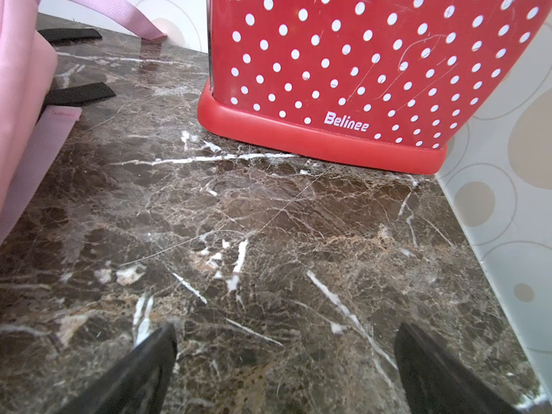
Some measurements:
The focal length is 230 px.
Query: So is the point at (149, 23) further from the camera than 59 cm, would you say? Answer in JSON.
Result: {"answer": false}
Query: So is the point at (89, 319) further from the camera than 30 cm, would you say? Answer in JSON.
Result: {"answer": false}
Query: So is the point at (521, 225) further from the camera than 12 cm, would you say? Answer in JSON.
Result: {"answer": true}
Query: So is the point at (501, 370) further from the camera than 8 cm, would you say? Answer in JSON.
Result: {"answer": true}
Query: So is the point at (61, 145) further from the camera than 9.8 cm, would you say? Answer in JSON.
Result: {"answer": true}
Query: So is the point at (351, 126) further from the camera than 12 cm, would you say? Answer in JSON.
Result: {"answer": true}
